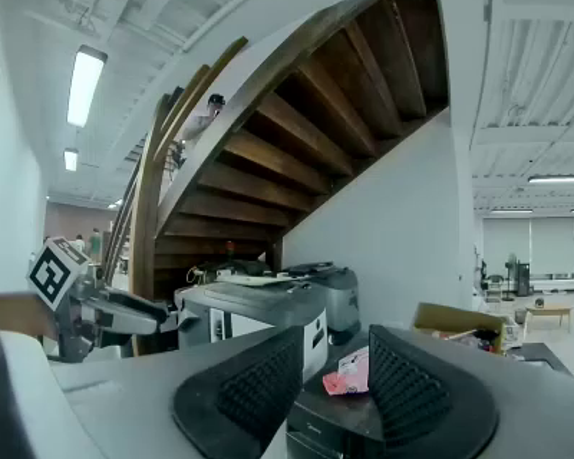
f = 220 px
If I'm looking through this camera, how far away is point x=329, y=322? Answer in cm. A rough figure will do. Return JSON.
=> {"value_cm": 141}
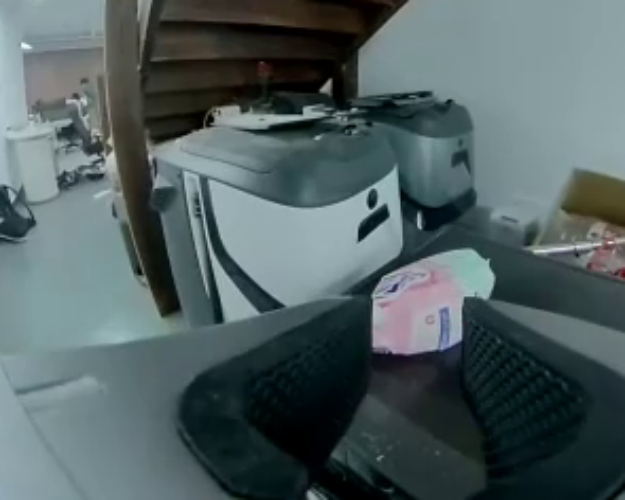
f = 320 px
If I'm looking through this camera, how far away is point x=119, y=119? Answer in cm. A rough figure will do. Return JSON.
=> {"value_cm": 137}
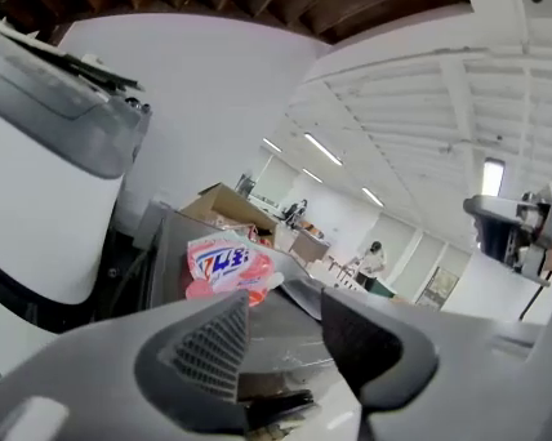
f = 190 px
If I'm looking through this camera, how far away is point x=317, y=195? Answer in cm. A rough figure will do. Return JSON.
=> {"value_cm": 713}
